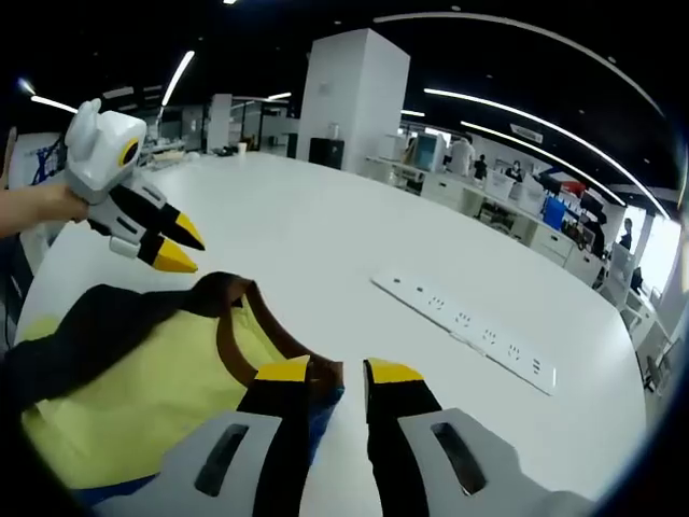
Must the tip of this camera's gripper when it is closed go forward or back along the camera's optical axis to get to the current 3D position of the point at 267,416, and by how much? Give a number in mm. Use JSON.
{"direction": "back", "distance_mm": 67}

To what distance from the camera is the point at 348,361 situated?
188 mm

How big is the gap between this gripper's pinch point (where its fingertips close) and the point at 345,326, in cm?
9.7

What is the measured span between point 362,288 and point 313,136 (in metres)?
3.080

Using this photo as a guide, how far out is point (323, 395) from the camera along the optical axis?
0.131 metres

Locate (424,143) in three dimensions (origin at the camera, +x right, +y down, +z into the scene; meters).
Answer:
(0.828, -1.139, 1.919)

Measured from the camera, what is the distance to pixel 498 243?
53.2cm

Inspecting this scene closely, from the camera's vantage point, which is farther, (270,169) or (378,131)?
(378,131)

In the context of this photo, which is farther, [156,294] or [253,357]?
[156,294]

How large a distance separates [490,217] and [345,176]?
4.097 meters

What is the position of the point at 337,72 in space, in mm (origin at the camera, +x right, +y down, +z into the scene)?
(-32, -2388, 2185)

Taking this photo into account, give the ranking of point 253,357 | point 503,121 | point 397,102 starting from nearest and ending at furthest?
point 253,357
point 397,102
point 503,121

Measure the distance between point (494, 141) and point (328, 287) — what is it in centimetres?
646.5

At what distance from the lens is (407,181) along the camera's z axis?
4.089 metres

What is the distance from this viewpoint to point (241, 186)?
61.6cm

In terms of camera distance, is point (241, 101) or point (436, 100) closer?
point (436, 100)

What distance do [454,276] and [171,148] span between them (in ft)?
19.295

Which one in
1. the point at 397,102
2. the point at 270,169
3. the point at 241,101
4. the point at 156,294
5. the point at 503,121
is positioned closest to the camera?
the point at 156,294

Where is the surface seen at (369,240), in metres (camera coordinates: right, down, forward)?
(0.054, -0.035, 0.408)

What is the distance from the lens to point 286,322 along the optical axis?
8.51 inches

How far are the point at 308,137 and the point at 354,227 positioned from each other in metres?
2.973

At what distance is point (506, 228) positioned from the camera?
3.408 meters

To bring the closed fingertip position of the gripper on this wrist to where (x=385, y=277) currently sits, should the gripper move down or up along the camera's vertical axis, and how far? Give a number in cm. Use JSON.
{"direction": "up", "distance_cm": 3.2}

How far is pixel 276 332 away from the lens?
187mm

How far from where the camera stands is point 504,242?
54.8 cm

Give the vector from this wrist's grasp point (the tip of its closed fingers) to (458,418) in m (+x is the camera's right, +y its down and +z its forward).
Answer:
(0.027, -0.004, -0.074)

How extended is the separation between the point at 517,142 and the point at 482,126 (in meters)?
1.004
